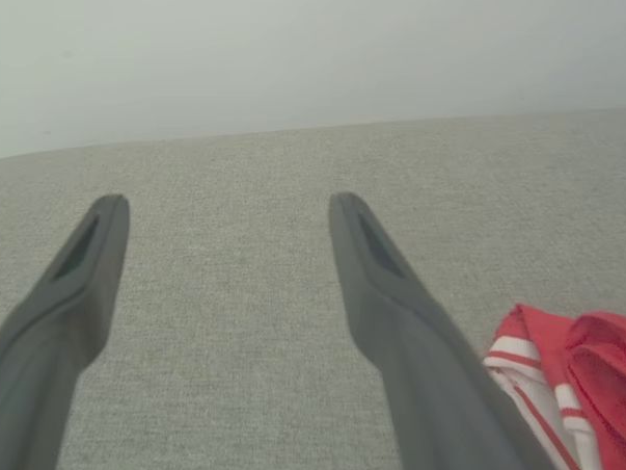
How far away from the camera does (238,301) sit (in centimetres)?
28.5

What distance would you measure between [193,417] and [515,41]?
1.939 ft

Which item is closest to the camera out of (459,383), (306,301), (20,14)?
(459,383)

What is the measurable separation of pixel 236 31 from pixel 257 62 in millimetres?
49

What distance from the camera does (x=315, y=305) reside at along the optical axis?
28.0 cm

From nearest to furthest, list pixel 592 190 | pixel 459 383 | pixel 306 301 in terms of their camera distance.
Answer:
1. pixel 459 383
2. pixel 306 301
3. pixel 592 190

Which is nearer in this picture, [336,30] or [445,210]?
[445,210]

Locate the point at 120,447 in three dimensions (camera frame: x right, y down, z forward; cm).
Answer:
(-8.3, 9.2, 22.1)

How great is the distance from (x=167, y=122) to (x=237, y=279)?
0.46 metres

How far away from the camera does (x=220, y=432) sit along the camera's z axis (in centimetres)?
22.6

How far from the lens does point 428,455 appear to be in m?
0.07

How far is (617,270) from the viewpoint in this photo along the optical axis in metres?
0.29

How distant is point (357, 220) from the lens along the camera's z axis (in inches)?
3.88

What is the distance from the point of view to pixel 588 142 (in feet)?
1.35

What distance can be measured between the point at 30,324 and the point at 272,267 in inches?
9.24

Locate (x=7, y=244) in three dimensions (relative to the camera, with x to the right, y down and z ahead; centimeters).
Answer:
(-21.9, 0.9, 34.4)

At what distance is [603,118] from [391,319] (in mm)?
459

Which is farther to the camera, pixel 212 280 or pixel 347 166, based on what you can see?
pixel 347 166

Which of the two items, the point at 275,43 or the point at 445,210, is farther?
the point at 275,43

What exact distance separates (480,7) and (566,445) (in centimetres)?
53.8

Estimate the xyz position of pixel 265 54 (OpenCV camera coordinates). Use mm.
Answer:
(-60, -232, 630)

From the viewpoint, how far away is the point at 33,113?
0.68 m

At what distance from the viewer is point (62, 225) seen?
1.173ft
